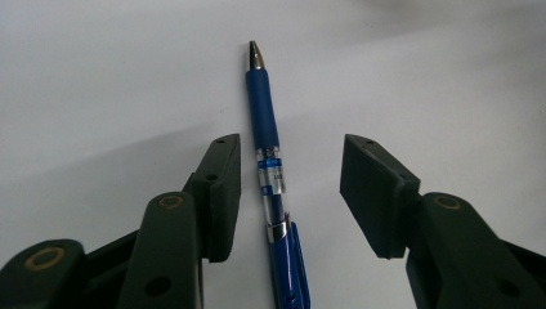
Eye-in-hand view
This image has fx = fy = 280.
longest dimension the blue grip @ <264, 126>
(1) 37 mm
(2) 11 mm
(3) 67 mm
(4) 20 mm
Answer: (1) 37 mm
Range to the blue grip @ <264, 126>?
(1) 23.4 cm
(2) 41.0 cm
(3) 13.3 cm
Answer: (3) 13.3 cm
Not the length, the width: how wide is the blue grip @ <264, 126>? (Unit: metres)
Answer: 0.011 m
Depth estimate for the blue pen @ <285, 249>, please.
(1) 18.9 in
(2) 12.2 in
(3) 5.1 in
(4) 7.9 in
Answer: (3) 5.1 in
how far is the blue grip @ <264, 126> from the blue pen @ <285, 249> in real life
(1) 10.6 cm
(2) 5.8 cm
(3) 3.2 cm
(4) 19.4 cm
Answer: (2) 5.8 cm
